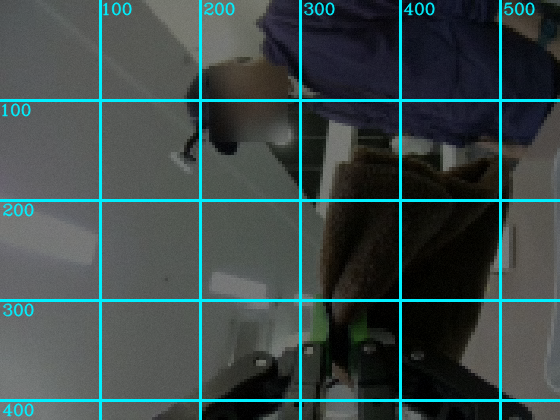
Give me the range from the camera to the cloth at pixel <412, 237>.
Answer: 0.11 m
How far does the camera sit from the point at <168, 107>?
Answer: 2.06 m
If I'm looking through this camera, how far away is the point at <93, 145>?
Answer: 1.55 m
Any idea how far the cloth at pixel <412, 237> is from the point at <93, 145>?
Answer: 1.84 m
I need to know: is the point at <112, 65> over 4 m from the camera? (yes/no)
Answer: No
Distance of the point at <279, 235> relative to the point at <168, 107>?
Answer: 2.14 m
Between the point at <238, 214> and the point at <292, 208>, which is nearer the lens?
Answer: The point at <238, 214>
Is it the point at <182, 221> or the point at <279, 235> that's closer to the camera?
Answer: The point at <182, 221>
